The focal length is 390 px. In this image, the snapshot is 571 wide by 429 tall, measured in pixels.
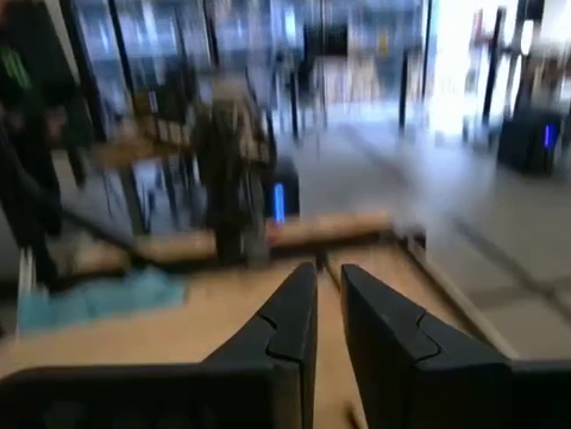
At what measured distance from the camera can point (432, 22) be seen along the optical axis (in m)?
4.05

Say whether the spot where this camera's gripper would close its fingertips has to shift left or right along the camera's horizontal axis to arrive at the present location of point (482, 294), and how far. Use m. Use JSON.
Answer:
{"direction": "right", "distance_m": 1.012}

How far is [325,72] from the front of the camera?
424.4 cm

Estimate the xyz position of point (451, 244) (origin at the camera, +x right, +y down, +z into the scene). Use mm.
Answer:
(1049, 191, 2410)

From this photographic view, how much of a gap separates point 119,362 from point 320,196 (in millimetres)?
2822

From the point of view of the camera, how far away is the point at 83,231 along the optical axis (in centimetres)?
73.5

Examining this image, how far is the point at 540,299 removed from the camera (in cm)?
190.6

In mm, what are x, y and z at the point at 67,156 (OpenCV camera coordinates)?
(-1008, -267, 1826)

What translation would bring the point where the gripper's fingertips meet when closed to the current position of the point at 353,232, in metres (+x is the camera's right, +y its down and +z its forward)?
(0.142, 0.023, 0.776)

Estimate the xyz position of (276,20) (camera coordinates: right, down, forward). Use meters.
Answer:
(-0.086, -1.942, 3.892)

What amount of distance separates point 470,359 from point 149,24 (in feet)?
12.72

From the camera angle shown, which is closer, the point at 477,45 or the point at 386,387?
the point at 386,387

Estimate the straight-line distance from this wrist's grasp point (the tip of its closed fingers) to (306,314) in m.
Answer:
0.04

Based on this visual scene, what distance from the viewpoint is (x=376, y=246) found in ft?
2.83

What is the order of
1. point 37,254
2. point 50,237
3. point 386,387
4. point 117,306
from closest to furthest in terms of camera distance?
point 386,387 < point 117,306 < point 37,254 < point 50,237

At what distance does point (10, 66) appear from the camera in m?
1.66

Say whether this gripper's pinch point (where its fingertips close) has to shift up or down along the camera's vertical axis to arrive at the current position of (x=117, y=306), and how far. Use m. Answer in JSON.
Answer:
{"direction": "down", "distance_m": 0.140}

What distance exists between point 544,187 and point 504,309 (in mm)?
1692

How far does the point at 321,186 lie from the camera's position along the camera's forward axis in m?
3.35

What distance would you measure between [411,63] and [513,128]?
4.859 feet

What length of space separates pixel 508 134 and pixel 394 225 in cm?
313.7

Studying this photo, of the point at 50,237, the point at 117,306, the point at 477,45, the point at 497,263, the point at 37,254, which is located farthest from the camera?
the point at 477,45

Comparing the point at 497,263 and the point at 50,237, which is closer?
the point at 50,237

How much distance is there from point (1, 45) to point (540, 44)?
12.993 feet

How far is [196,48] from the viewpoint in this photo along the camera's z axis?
369.2 centimetres

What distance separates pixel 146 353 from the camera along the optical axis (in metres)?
0.42

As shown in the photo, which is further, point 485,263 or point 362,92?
point 362,92
